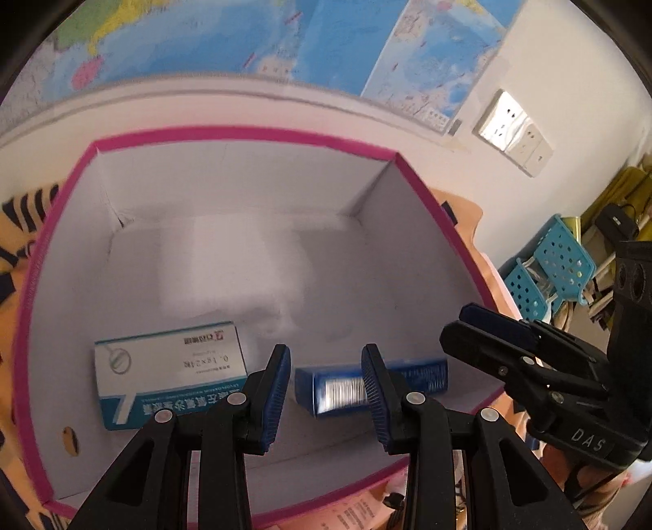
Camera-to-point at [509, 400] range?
24.8 cm.
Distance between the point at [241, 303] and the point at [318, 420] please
11.4 cm.
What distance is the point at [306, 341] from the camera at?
20.7 cm.
